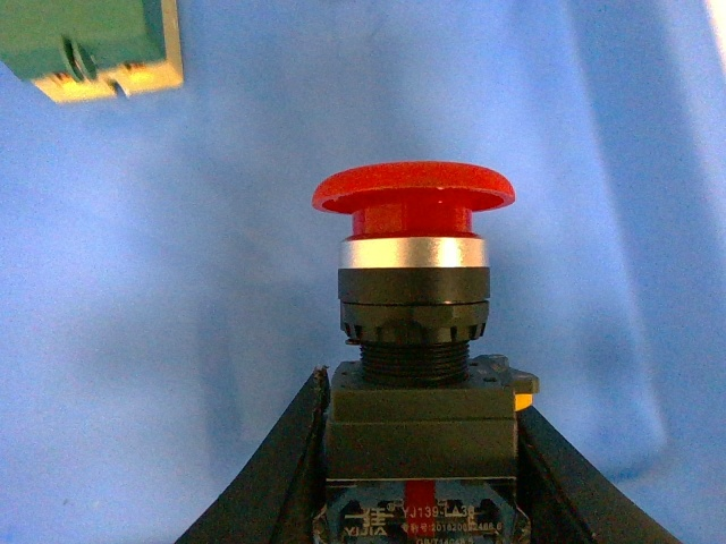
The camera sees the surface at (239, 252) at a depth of 14.6cm.
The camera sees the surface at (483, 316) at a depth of 8.2cm.
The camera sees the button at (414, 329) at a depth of 7.5cm.
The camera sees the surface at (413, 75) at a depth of 15.5cm.
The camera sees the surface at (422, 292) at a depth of 7.6cm.
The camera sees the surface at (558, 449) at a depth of 7.5cm.
